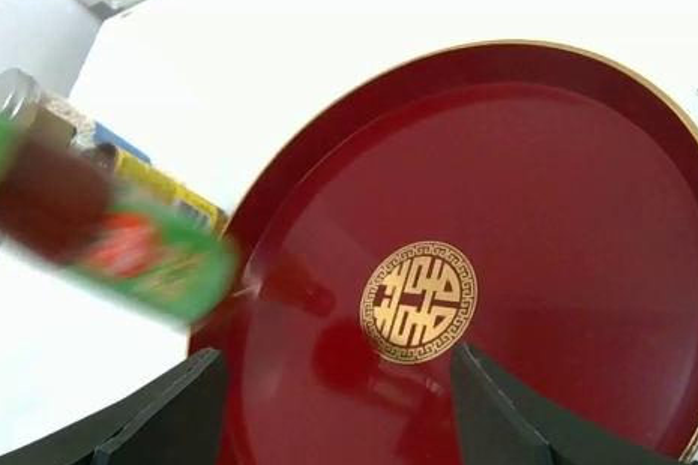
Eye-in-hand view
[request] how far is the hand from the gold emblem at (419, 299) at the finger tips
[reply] 17.4 centimetres
